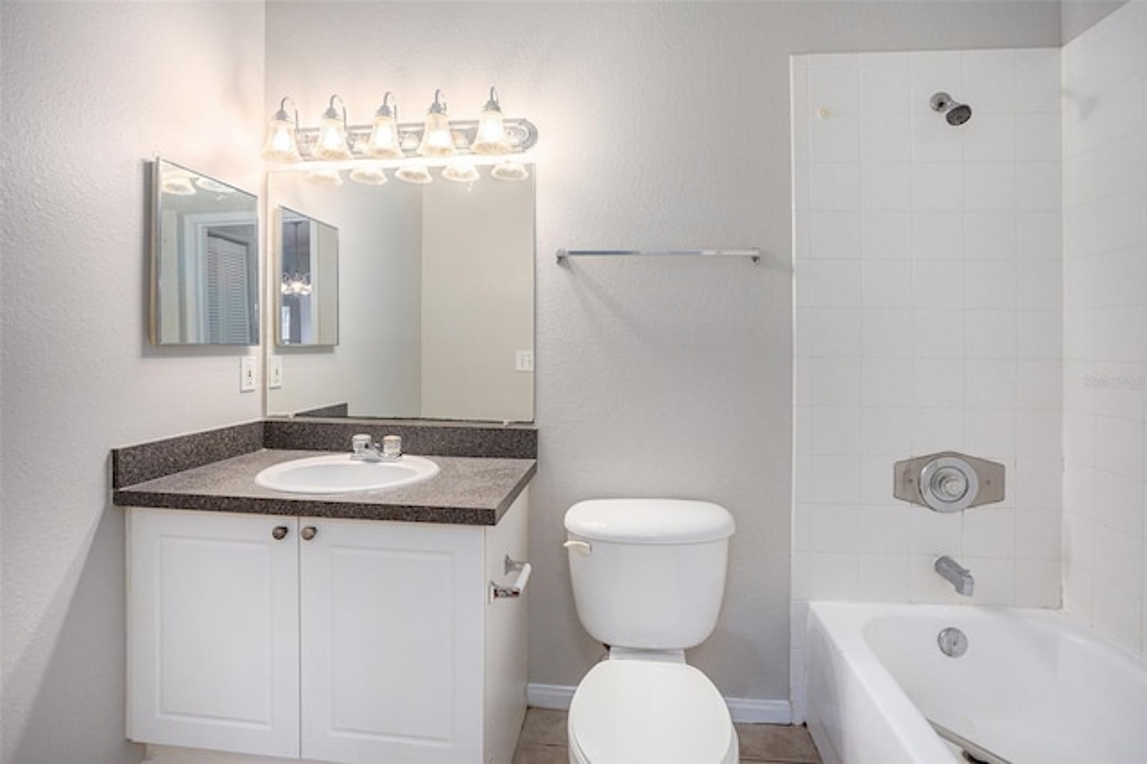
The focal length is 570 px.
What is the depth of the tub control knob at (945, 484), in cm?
167.9
